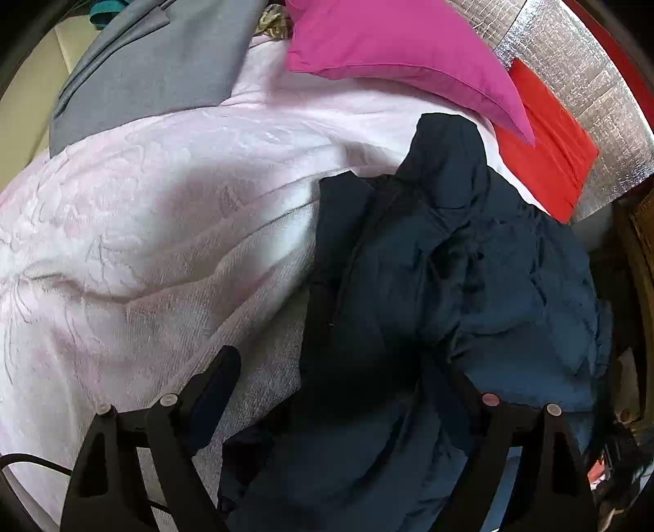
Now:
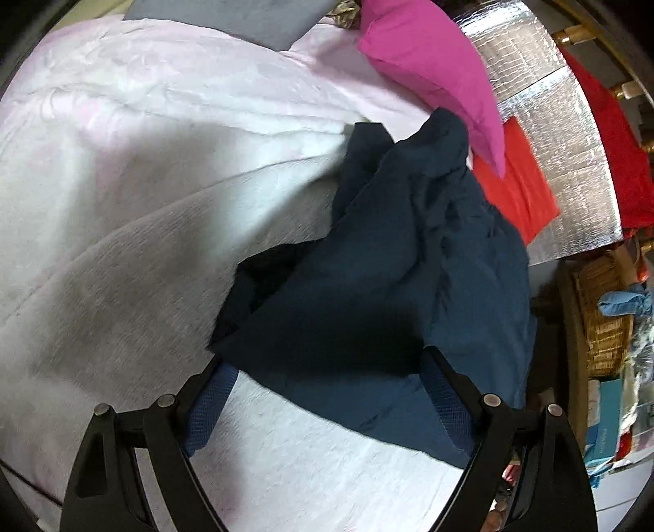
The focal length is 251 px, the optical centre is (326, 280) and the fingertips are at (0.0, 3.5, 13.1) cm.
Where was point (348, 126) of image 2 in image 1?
[315, 185]
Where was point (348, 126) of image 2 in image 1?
[314, 185]
